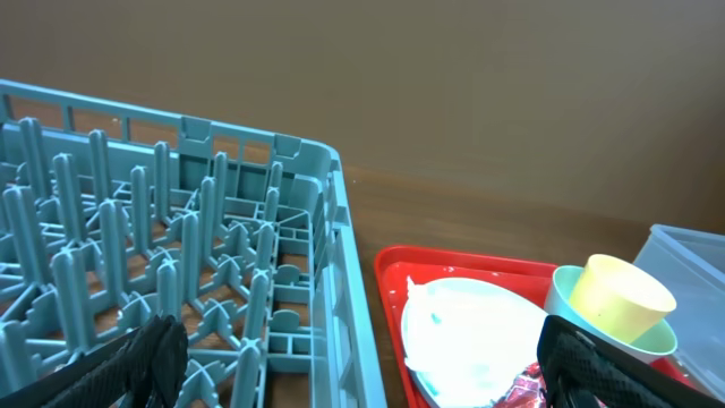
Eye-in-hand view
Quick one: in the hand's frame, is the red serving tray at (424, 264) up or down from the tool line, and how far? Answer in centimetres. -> down: 18.0 centimetres
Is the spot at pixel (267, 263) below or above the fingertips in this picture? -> above
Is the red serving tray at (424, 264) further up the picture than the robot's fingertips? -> yes
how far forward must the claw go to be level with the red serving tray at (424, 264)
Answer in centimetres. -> around 28.6 centimetres
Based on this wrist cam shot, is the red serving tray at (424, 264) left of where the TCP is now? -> no
